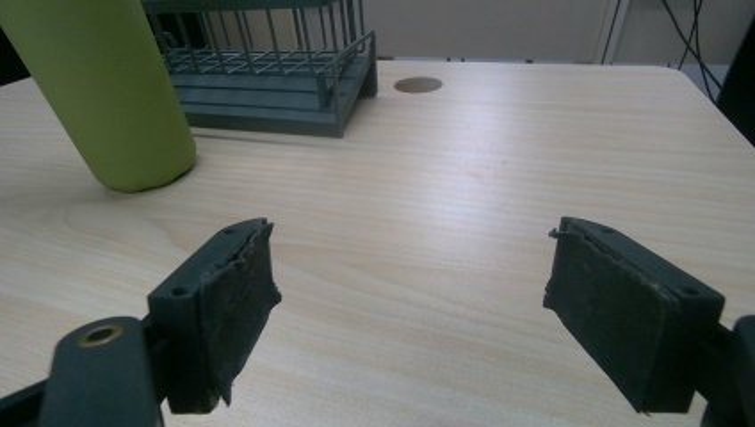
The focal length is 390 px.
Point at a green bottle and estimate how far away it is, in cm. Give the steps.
Position in the image: (109, 91)
Edge pixels: (53, 112), (157, 47)
Size in the image = sqrt((157 - 53)**2 + (112 - 47)**2) = 123 px
Physical size ~ 7.3 cm
Distance from the camera = focal length * physical size / size in the image = 390 * 7.3 / 123 = 23.1 cm
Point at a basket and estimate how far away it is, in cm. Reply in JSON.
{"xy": [269, 80], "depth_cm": 35.0}
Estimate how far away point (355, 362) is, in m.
0.152
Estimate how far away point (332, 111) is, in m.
0.313
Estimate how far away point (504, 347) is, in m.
0.154
